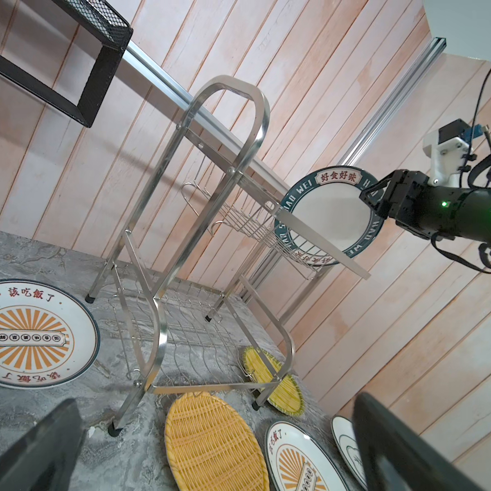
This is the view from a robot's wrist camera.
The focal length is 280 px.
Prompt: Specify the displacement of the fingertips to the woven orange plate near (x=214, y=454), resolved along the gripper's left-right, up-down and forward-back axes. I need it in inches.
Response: 0.0 inches to the right, 13.3 inches down, 6.9 inches forward

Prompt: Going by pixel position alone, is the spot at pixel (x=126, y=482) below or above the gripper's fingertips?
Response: below

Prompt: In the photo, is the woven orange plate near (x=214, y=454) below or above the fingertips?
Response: below

